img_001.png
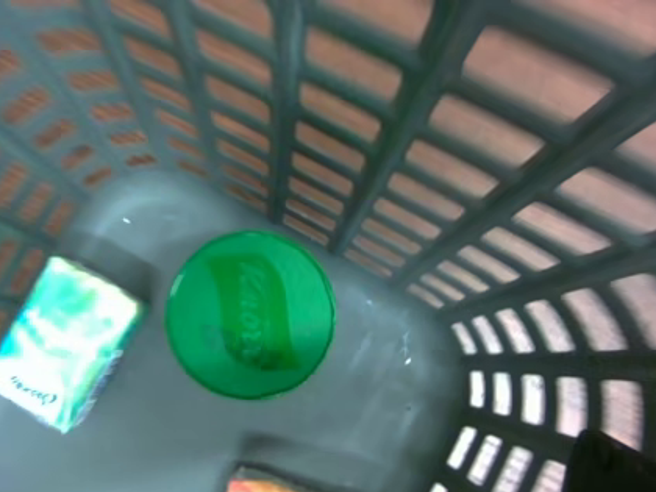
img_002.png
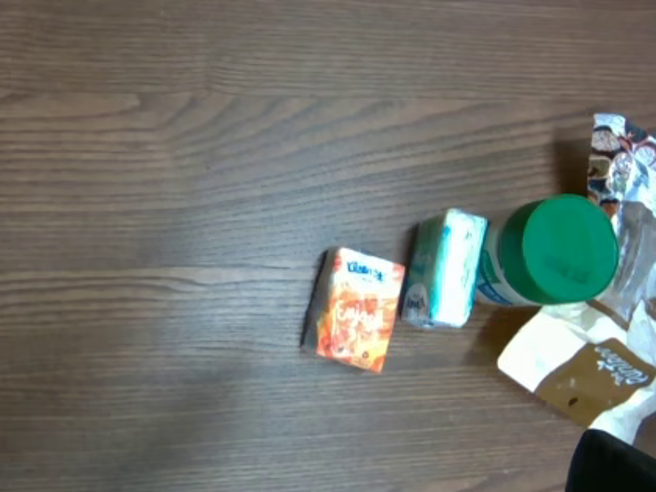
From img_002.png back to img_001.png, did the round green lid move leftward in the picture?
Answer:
yes
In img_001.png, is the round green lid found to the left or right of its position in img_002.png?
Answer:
left
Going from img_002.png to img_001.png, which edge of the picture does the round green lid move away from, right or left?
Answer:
right
